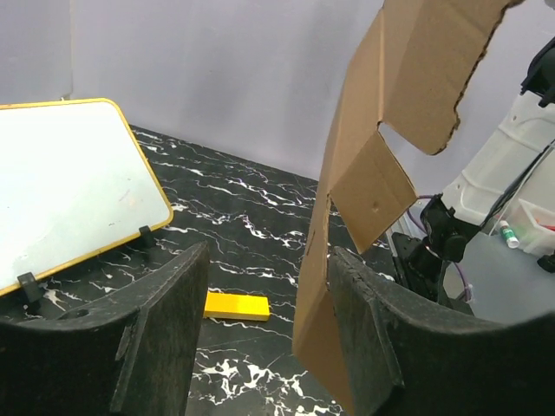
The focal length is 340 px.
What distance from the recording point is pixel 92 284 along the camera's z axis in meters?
0.41

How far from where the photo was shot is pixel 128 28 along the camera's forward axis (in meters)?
0.69

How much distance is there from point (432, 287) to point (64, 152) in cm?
60.7

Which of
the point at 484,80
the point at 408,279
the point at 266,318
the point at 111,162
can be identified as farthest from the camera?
the point at 484,80

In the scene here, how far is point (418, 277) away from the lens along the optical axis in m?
0.61

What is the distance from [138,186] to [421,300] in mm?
470

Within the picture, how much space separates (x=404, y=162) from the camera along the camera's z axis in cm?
82.7

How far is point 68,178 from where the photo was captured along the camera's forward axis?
0.43m

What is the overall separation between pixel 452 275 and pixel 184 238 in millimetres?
515

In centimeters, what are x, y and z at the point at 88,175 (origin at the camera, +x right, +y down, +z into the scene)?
(-24.3, -4.6, 44.9)

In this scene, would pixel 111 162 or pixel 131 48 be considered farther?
pixel 131 48

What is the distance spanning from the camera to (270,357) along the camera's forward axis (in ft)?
1.35

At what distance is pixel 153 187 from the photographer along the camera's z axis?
1.668 feet

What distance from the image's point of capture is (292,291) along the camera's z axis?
504 mm

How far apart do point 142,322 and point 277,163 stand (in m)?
0.74

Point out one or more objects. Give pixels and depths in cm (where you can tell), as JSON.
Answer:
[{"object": "cardboard", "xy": [381, 105]}, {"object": "white framed board", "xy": [69, 186], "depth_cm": 42.7}]

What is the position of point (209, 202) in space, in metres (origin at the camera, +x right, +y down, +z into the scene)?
(-0.111, -0.014, 0.612)

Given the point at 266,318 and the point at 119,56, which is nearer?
the point at 266,318
